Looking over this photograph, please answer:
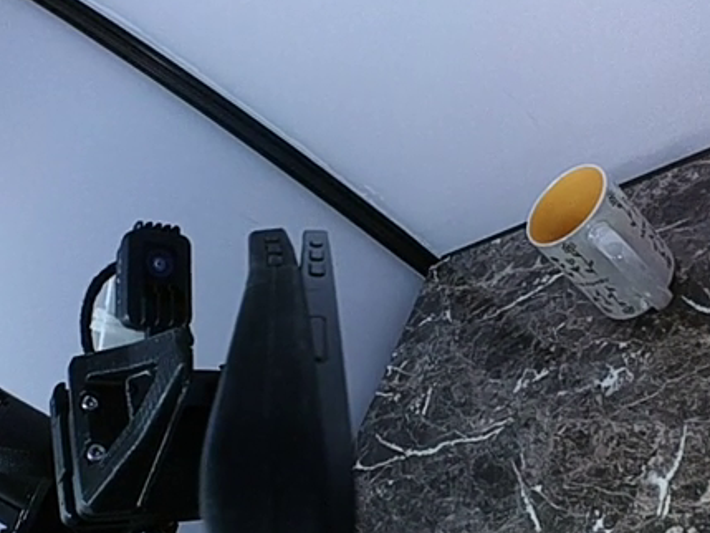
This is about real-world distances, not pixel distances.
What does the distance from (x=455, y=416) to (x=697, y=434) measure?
0.968ft

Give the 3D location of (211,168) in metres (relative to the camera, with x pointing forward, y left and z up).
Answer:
(0.807, 0.210, 0.146)

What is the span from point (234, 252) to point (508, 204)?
38.8cm

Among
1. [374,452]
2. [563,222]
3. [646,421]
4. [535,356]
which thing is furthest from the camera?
[374,452]

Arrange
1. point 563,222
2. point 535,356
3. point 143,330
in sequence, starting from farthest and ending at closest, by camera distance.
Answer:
point 535,356 > point 563,222 > point 143,330

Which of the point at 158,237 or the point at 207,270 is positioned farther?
the point at 207,270

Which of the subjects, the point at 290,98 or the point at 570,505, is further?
the point at 290,98

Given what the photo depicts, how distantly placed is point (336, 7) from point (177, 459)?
1.786 feet

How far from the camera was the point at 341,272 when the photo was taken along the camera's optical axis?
86.7 cm

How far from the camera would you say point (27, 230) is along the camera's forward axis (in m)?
0.651

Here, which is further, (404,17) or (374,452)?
(374,452)

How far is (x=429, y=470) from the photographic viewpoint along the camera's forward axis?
57.8cm

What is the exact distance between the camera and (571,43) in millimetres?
516

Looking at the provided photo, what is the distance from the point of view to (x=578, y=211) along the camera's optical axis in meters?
0.480

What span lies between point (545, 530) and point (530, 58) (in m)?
0.453

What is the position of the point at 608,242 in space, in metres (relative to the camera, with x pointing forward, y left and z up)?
(0.401, -0.191, 0.020)

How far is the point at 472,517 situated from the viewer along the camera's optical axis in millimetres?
482

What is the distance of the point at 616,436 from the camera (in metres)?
0.409

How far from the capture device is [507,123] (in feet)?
2.105

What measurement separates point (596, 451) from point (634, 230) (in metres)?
0.178

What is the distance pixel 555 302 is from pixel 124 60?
2.263ft

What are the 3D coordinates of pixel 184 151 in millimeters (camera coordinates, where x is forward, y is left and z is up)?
(793, 246, 171)

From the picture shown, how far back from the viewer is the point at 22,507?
25.3 cm
